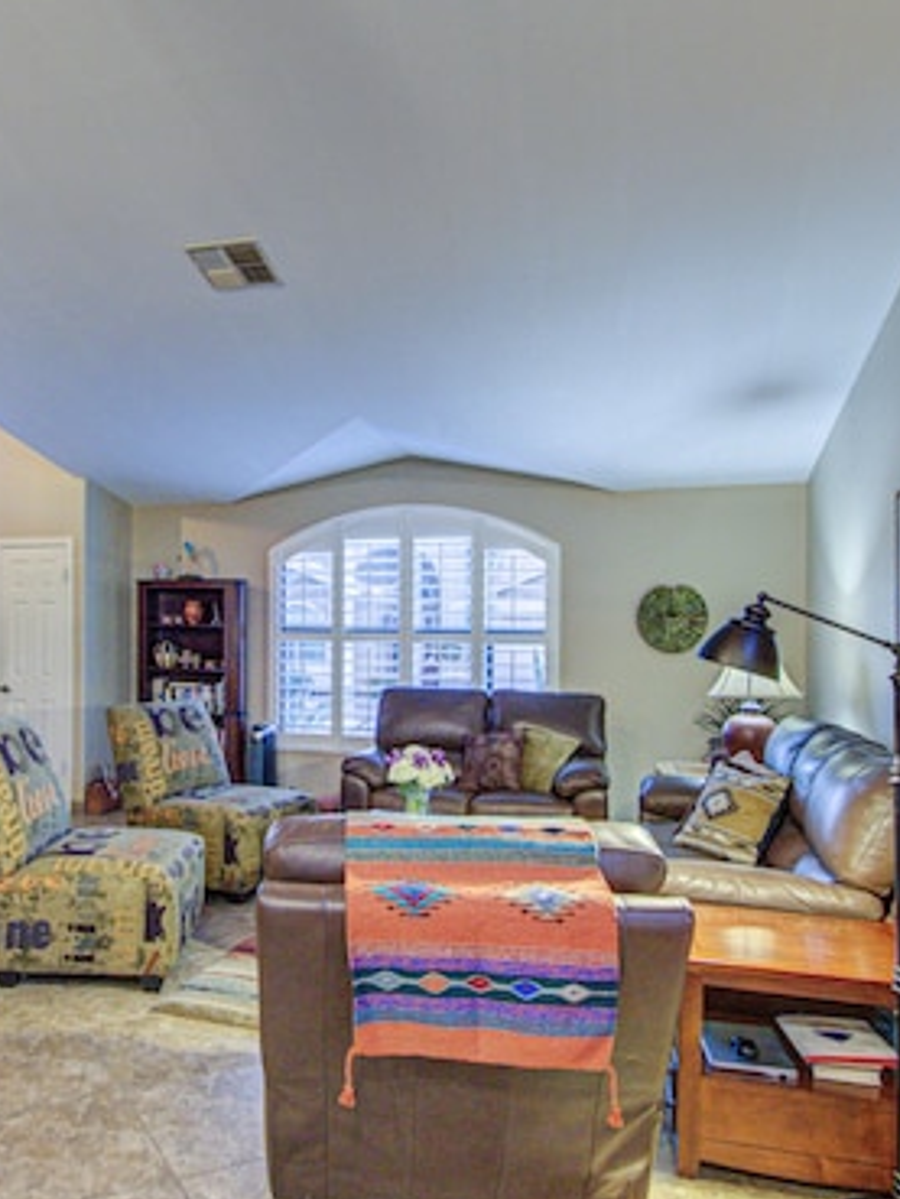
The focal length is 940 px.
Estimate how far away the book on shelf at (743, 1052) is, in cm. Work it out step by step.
Edges: (699, 1044), (794, 1060)
Physical size ≈ 24.4 cm
Apparent size = sqrt((794 - 699)^2 + (1060 - 1044)^2) = 96 px
Depth = focal length * physical size / apparent size = 940 * 24.4 / 96 = 238.9 cm
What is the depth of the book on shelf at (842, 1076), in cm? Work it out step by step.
Edges: (810, 1072), (884, 1078)
Physical size ≈ 17.5 cm
Apparent size = sqrt((884 - 810)^2 + (1078 - 1072)^2) = 74 px
Depth = focal length * physical size / apparent size = 940 * 17.5 / 74 = 222.3 cm
